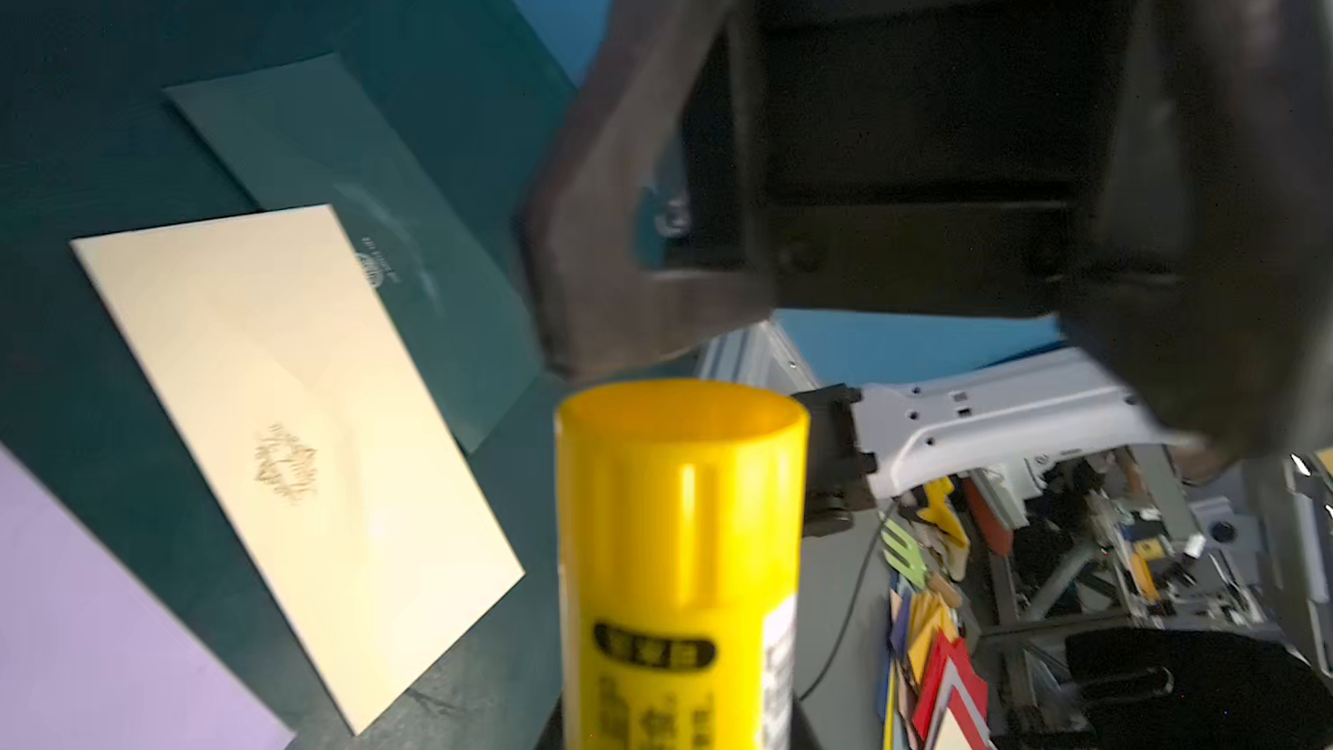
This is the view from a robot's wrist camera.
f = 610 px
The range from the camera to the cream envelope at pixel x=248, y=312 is 28.0 cm.
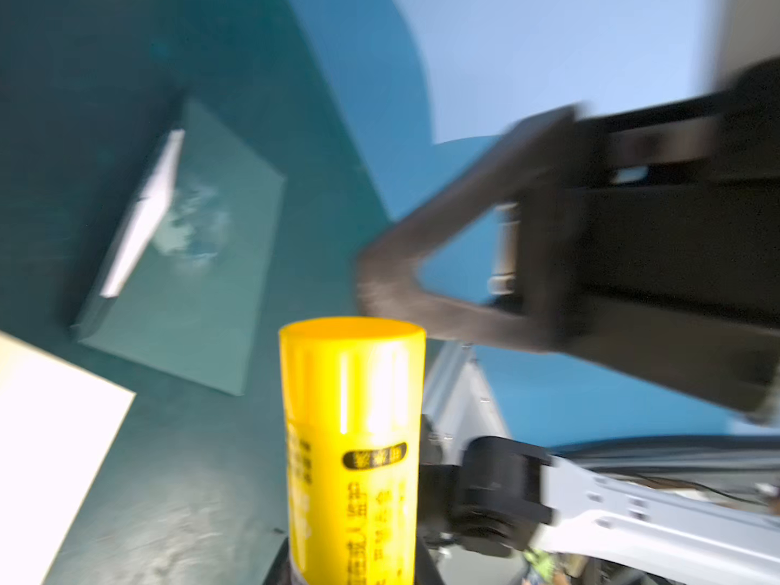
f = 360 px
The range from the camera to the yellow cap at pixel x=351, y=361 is 5.6 cm.
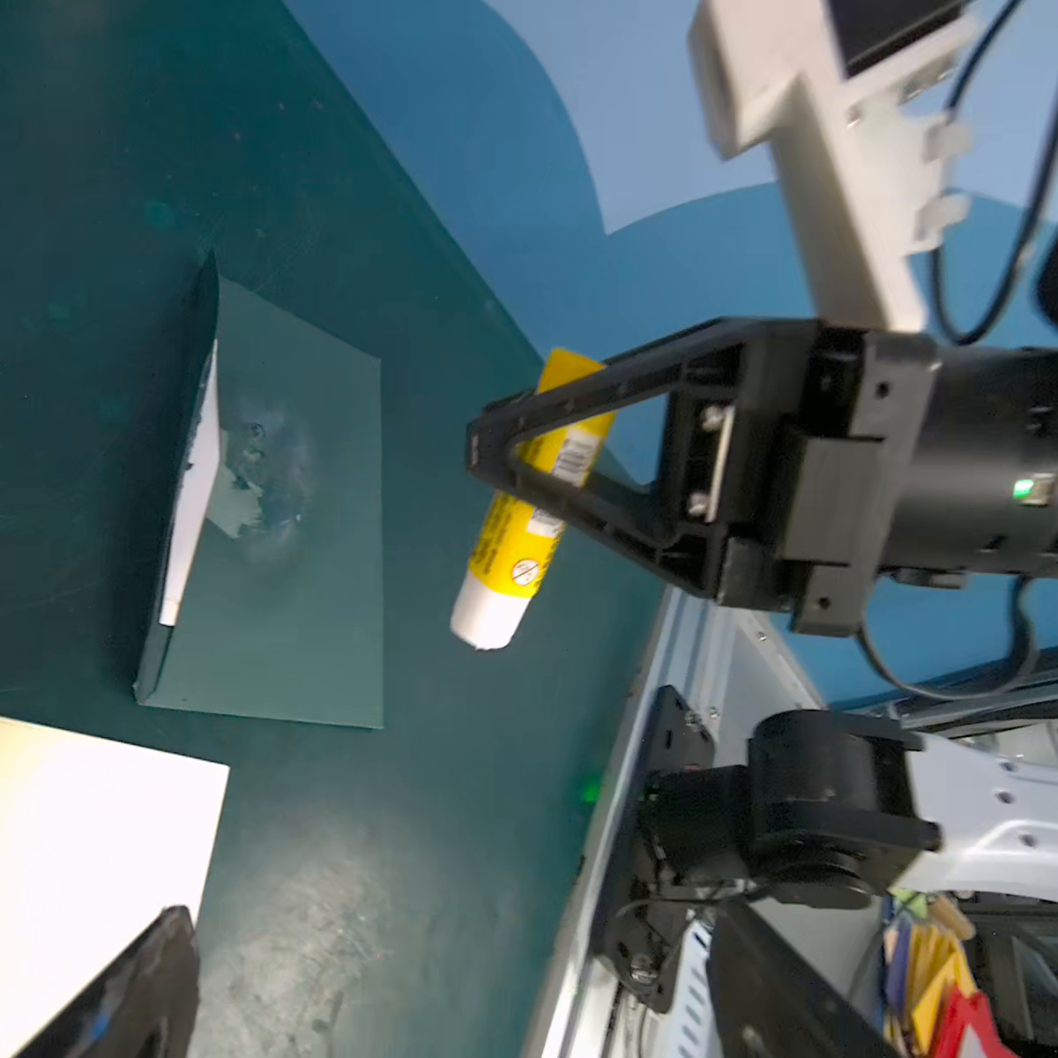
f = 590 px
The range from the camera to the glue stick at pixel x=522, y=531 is 18.8 cm.
